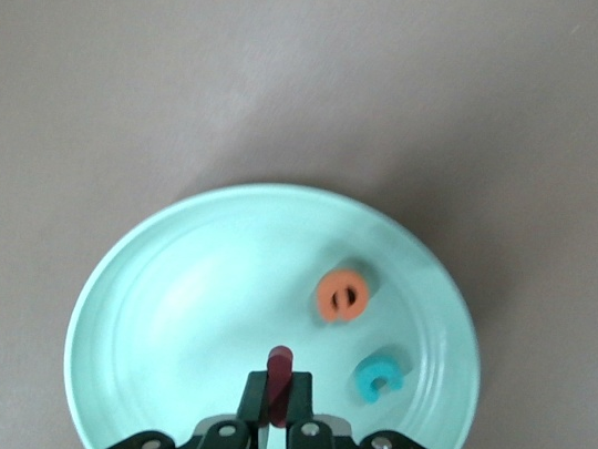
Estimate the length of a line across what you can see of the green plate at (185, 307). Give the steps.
True size ≈ 18.5 cm
Edges: (72, 316), (470, 324)
Size in the image = sqrt((470 - 72)^2 + (324 - 316)^2) = 398 px
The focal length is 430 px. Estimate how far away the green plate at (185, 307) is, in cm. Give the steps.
Distance from the camera = focal length * true size / size in the image = 430 * 18.5 / 398 = 20.0 cm
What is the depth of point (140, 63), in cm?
19.6
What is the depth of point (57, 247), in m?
0.216
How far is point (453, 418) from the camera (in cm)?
21.4
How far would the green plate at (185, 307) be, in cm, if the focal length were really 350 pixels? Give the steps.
Distance from the camera = focal length * true size / size in the image = 350 * 18.5 / 398 = 16.3 cm
